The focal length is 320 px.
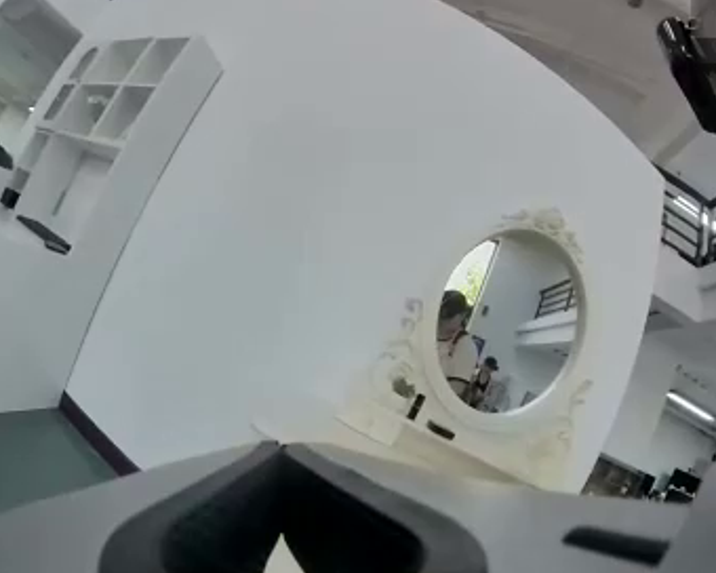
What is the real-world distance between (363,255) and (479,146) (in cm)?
60.3

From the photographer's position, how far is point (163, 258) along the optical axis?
3.743 ft

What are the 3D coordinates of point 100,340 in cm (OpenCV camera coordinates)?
(-112.0, 24.3, 108.9)

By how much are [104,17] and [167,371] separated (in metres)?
3.162

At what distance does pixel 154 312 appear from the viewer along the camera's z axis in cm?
109.3

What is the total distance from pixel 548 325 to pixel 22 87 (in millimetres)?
4306

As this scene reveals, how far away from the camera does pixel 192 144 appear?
125.3 cm

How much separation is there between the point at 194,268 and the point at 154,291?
21.1cm

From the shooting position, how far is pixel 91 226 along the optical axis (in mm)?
973

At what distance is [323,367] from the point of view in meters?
1.014

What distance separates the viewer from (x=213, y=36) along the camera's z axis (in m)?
1.419

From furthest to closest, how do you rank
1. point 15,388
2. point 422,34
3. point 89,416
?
point 422,34 → point 89,416 → point 15,388

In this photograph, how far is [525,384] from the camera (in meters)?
0.960

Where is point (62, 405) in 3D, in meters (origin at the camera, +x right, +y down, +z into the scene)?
(-1.354, 0.578, 1.022)

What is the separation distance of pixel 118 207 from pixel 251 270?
67.8 centimetres

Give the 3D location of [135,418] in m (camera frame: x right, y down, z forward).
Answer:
(-0.865, 0.541, 1.006)

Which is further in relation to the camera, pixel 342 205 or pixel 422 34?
pixel 422 34

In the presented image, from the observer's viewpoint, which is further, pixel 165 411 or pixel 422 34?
pixel 422 34

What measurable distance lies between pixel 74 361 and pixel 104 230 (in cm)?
64.9

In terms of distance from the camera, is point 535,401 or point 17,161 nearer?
point 535,401

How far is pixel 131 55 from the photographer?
1.212m

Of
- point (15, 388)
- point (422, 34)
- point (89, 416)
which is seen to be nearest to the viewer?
point (15, 388)

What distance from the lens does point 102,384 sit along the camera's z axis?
1.043 meters
